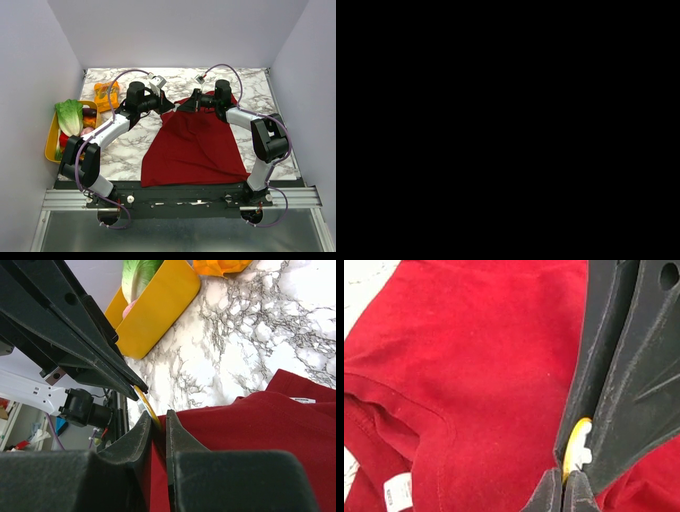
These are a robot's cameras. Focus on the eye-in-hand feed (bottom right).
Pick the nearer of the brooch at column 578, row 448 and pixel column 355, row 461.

The brooch at column 578, row 448.

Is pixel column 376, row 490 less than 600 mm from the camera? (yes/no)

Yes.

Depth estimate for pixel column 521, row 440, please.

352 mm.

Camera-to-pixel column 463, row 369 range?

374 mm.

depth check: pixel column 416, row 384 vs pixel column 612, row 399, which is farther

Pixel column 416, row 384.

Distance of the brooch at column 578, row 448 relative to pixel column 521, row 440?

194 mm.

